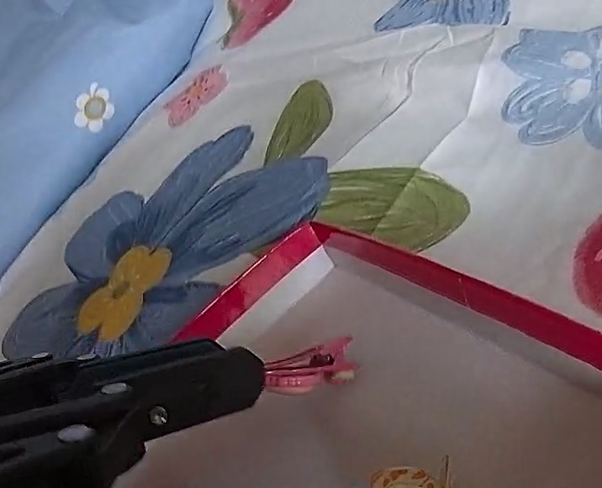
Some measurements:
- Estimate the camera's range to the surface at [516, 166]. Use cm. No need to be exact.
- It's about 24 centimetres away.
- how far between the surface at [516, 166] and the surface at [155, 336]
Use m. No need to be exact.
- Straight line: 0.20 metres.
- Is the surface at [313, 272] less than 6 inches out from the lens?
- no
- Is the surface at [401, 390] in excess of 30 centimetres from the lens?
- no
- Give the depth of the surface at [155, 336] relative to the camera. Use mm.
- 267 millimetres, roughly.
